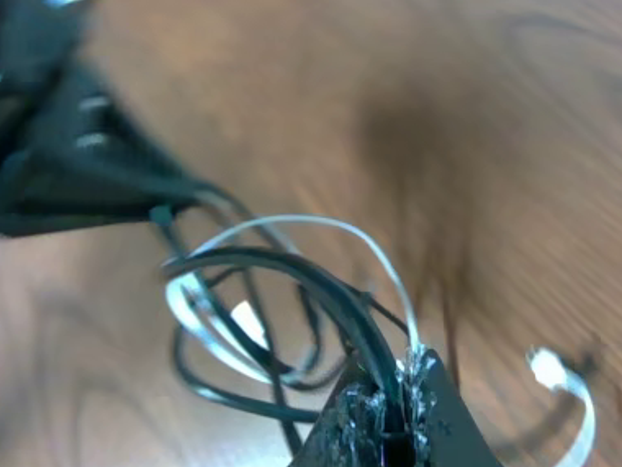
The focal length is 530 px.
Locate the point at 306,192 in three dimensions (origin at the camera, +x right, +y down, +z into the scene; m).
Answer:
(-0.002, -0.035, 0.450)

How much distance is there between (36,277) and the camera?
52.4cm

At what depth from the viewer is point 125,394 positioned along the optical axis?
43.9 cm

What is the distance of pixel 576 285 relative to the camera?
13.33 inches

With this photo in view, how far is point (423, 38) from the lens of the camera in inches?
18.56

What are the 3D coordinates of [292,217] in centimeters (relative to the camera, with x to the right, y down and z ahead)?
(-1.4, -1.4, 44.6)

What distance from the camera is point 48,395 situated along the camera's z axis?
1.530ft

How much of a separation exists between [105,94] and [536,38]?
0.35m

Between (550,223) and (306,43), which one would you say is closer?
(550,223)

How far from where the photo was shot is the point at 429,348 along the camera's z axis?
0.36 meters

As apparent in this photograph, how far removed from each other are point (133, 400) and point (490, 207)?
31.0cm

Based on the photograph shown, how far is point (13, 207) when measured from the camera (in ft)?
0.68

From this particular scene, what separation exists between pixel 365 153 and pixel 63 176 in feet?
0.92

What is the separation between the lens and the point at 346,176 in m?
0.44

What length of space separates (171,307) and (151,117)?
0.21m

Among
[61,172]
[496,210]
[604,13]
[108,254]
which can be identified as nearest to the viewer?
[61,172]

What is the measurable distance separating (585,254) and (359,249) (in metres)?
0.17

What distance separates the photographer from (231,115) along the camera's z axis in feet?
1.70

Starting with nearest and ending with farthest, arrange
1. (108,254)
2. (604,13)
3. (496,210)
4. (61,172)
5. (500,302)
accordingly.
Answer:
1. (61,172)
2. (500,302)
3. (496,210)
4. (604,13)
5. (108,254)

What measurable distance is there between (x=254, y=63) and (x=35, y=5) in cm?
34.5

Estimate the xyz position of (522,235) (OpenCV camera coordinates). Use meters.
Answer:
(0.153, 0.001, 0.366)

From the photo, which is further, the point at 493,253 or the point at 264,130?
the point at 264,130

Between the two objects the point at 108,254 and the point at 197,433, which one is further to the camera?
the point at 108,254
